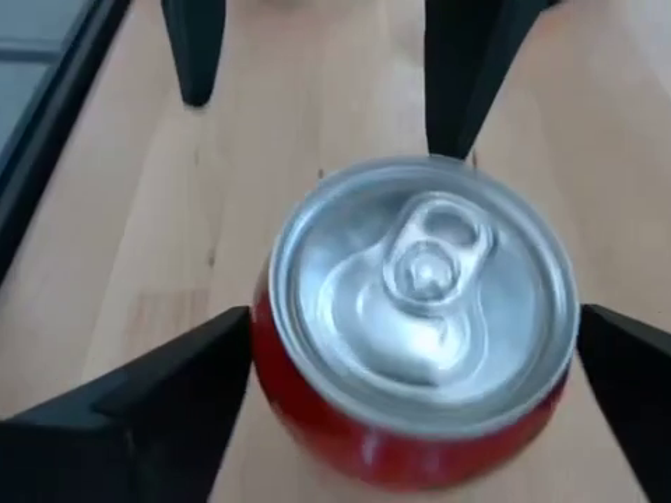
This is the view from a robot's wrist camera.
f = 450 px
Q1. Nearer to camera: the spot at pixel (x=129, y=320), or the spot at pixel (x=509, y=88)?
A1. The spot at pixel (x=129, y=320)

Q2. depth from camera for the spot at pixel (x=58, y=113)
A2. Approx. 272 mm

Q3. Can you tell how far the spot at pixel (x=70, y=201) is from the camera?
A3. Approx. 243 mm

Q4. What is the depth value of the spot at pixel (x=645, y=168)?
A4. Approx. 259 mm

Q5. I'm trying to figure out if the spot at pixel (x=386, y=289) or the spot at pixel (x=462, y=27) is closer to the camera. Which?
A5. The spot at pixel (x=386, y=289)

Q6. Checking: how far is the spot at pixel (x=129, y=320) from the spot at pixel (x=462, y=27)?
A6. Approx. 178 mm

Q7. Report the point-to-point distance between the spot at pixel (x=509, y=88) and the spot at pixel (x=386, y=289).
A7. Approx. 265 mm

